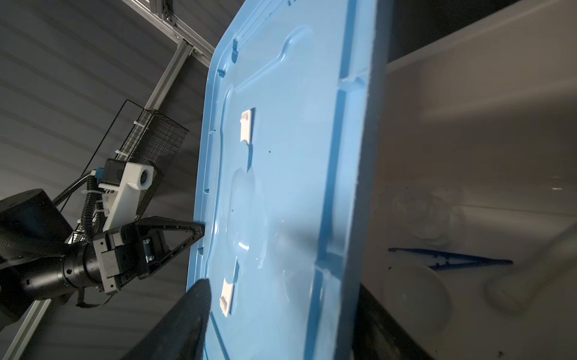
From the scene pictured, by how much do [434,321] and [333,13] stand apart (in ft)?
0.889

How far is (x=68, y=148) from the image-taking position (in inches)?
20.73

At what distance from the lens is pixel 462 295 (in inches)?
7.73

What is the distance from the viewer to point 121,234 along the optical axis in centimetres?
22.8

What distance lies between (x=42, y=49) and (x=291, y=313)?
2.532 ft

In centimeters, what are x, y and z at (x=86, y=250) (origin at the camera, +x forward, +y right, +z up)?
(24.6, -23.4, -8.6)

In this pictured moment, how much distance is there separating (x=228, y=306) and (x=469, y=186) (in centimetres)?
26.6

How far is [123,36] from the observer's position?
0.549 m

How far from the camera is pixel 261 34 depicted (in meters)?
0.169

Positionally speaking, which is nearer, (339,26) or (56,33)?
(339,26)

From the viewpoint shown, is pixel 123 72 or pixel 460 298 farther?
pixel 123 72

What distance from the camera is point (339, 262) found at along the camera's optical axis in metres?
0.078

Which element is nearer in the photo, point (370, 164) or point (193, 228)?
point (370, 164)

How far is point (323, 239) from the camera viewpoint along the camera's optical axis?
8.8 cm

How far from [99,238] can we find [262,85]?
235 mm

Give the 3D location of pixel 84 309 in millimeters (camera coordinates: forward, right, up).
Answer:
(592, -567, -370)

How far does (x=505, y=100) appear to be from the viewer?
127 millimetres

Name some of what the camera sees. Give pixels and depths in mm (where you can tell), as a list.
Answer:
- lid (281,156): 122 mm
- box (468,78): 127 mm
- white pestle (531,273)
- clear glass vessel (421,215)
- white bowl (415,296): 224 mm
